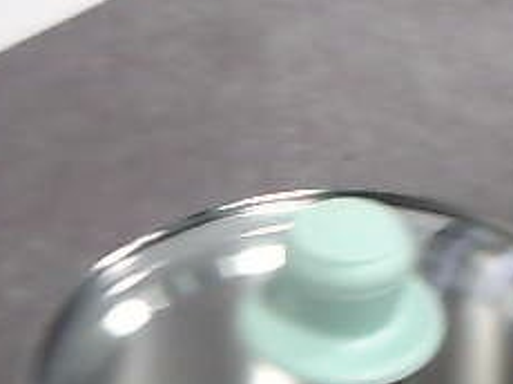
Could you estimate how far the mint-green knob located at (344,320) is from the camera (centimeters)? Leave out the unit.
23.5

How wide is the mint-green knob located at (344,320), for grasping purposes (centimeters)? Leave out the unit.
4.3

